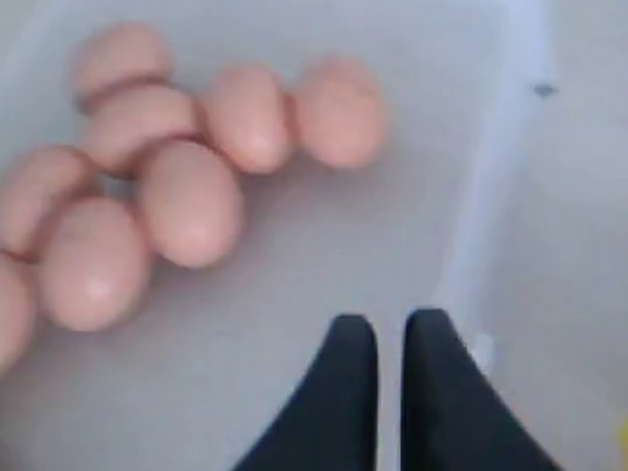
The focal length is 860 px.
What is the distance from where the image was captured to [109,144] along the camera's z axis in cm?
39.8

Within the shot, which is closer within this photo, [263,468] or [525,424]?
[263,468]

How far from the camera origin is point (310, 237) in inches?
15.74

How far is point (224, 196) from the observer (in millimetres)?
373

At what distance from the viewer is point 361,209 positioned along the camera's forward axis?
1.317 ft

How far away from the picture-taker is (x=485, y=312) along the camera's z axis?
0.363m

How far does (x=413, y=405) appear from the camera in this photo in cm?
9.8

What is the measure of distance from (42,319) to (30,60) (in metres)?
0.172

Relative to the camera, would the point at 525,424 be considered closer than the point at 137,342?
Yes

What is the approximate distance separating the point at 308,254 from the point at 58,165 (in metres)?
0.119

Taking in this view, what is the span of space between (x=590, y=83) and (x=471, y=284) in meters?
0.123

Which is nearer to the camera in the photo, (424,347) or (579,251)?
(424,347)

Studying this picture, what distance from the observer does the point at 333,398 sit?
94 mm

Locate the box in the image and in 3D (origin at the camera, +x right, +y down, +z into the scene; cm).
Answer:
[340,268], at (1.2, 1.5, 38.8)

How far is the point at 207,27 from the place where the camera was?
48.9 centimetres

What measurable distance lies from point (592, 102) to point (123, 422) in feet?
0.837

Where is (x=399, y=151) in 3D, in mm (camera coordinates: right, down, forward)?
(41, -40, 413)

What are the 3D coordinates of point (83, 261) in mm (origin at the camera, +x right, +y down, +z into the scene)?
(-93, 10, 364)
